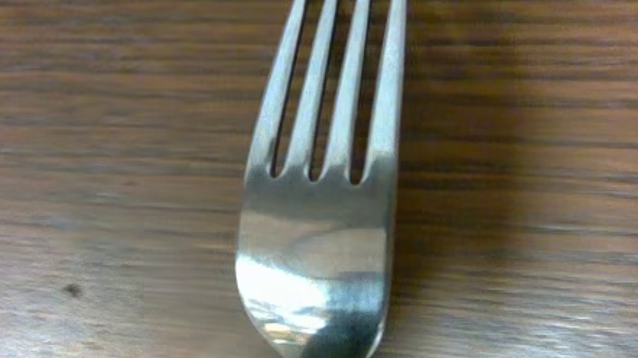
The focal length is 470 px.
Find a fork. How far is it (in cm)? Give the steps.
Pixel: (315, 252)
Edges: (240, 227), (391, 238)
Apparent size = √((391 - 240)² + (238 - 227)²) = 151 px
Actual size ≈ 2.7 cm
Distance from the camera = focal length × actual size / apparent size = 470 × 2.7 / 151 = 8.4 cm
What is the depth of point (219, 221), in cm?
9.6
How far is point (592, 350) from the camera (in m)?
0.088
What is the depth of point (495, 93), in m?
0.080
